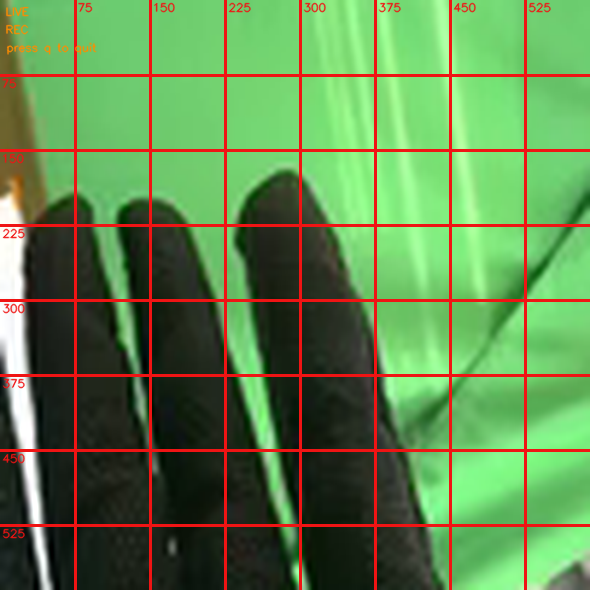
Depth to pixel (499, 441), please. 1.42 m.
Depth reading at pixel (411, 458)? 1.42 m.
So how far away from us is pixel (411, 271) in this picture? 1.39 m.
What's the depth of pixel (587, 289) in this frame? 1.39 m.
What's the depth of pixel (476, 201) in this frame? 1.38 m.
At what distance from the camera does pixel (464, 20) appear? 1.31 m.
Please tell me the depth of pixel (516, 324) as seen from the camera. 1.39 m.
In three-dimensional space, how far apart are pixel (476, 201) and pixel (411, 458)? 0.33 m.
